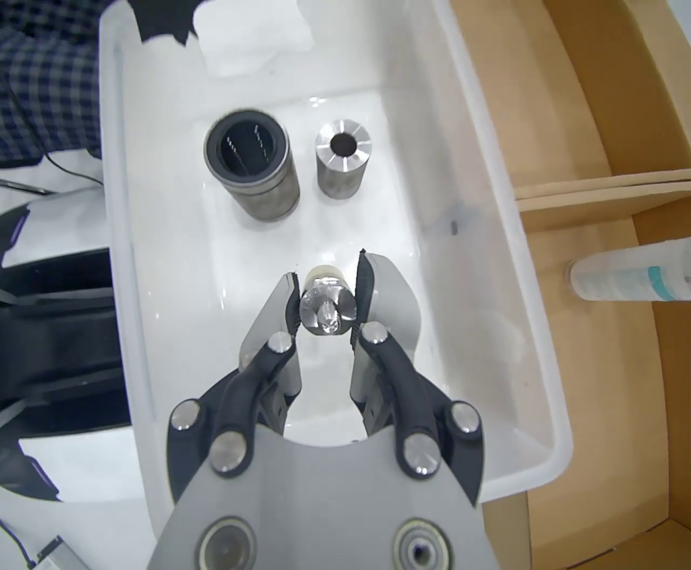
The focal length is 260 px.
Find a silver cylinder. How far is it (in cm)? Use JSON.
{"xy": [344, 145], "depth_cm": 17.9}
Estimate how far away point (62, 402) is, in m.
0.45
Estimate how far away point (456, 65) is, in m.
0.13
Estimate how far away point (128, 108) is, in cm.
14.2
